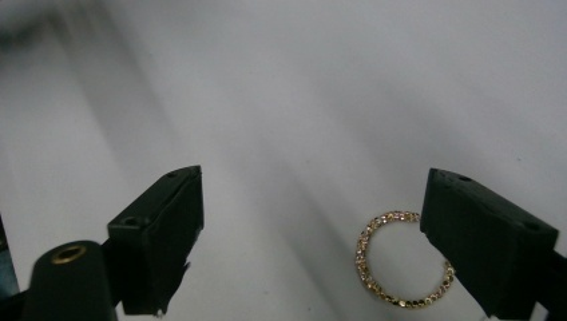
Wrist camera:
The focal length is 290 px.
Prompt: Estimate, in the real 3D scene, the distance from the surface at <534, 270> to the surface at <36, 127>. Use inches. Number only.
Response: 10.5

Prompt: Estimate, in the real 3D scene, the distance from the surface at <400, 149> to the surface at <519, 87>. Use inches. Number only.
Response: 2.8

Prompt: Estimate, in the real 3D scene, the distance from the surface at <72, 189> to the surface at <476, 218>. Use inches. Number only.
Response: 8.2

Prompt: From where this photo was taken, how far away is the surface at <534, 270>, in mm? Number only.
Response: 61

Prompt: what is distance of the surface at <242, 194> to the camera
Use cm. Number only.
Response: 16.1

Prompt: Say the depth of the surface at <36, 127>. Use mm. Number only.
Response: 199

